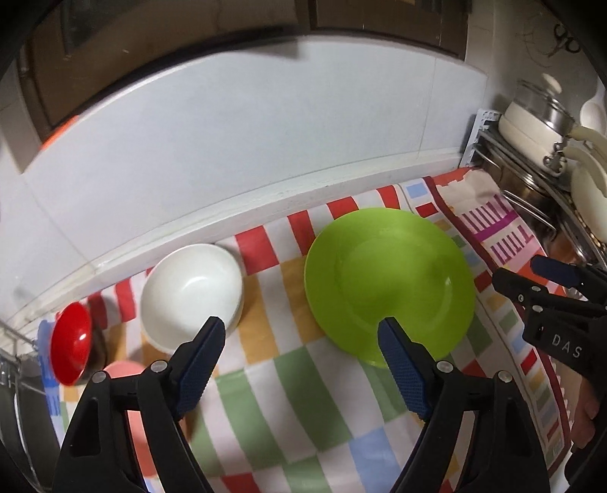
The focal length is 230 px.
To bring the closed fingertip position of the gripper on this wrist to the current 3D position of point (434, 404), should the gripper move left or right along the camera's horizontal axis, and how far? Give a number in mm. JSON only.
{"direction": "right", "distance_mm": 43}

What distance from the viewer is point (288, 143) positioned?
0.839 feet

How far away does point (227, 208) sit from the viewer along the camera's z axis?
0.29m

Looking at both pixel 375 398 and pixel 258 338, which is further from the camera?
pixel 258 338

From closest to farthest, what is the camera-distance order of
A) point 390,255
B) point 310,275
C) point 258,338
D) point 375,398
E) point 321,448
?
point 321,448 → point 375,398 → point 258,338 → point 310,275 → point 390,255

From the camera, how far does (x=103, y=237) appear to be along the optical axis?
0.758 ft

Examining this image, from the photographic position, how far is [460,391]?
0.177 feet

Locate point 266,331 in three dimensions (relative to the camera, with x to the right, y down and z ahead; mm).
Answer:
(-36, 78, 238)

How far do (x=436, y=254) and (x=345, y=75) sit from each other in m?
0.25

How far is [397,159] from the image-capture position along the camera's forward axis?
336 millimetres

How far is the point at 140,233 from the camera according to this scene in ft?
0.85

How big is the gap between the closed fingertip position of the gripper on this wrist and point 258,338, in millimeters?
123

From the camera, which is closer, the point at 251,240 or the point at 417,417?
the point at 417,417

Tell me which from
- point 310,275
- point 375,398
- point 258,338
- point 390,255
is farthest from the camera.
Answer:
point 390,255

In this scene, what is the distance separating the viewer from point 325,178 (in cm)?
31.3

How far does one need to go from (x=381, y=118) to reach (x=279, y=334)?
30.5 centimetres

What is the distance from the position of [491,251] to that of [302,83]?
1.174ft

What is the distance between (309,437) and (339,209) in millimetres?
276

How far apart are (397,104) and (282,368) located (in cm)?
36.1

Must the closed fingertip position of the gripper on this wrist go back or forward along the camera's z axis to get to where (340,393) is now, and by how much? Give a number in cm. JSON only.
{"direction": "forward", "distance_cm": 6.5}

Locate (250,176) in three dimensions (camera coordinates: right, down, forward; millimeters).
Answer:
(-62, -101, 273)

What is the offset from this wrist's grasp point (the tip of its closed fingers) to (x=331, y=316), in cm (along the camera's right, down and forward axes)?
(3.1, 2.5, 10.0)

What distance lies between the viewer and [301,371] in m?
0.21

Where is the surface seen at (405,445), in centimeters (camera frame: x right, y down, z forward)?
(10.1, 18.1, 15.3)

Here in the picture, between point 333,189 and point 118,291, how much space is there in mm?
345

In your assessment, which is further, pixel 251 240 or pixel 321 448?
pixel 251 240

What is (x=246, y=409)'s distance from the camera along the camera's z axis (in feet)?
0.63
